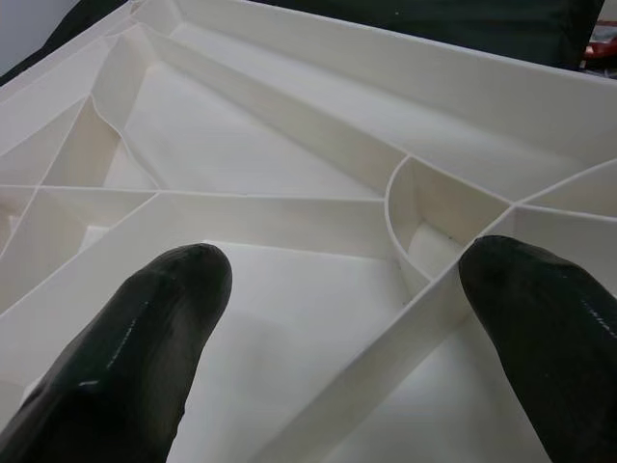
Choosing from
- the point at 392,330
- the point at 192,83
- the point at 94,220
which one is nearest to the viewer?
the point at 392,330

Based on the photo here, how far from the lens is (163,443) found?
0.067 meters

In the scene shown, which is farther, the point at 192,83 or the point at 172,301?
the point at 192,83

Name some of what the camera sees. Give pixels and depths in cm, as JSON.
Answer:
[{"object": "ribs", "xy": [290, 198], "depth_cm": 13.5}]

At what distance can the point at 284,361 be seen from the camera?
12.6 centimetres

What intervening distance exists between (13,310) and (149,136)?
133mm

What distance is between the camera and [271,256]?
6.16 inches

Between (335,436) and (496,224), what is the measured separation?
0.070m

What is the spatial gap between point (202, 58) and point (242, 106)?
0.047m

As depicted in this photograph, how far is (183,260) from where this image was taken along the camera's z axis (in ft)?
0.268

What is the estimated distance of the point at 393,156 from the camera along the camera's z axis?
0.136 metres

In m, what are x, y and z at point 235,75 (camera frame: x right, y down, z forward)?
(-0.042, -0.085, 0.214)

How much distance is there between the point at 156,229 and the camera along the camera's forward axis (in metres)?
0.161

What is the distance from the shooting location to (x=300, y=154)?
0.611ft

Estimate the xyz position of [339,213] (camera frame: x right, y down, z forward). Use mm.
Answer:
(9, -6, 133)

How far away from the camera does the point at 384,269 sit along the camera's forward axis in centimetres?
13.8

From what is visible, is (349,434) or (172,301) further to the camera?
(349,434)

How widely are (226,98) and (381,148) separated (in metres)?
0.131
